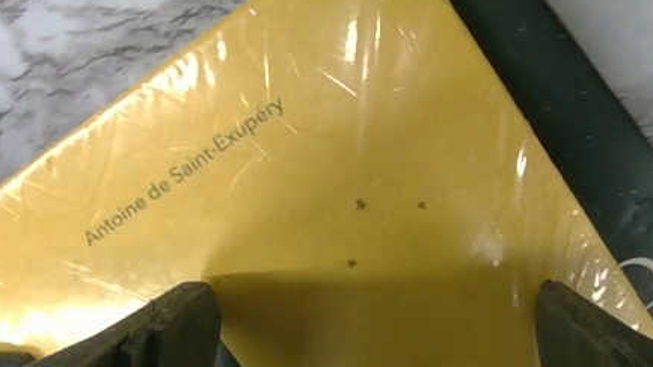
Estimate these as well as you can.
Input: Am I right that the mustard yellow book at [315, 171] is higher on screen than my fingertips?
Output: yes
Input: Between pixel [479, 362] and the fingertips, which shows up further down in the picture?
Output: pixel [479, 362]
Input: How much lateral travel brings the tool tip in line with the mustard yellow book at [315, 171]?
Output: left 1.4cm
